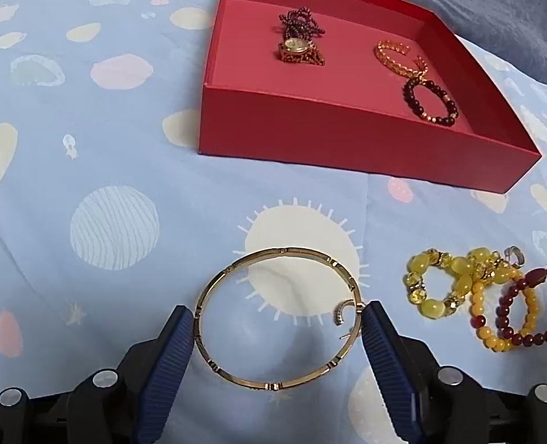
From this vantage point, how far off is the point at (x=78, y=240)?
150 mm.
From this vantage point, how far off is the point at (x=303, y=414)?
132 mm.
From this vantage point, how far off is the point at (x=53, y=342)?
122 mm.
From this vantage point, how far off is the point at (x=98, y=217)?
159 mm.
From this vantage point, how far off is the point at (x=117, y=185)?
171 mm.
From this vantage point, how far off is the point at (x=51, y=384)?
112 mm.
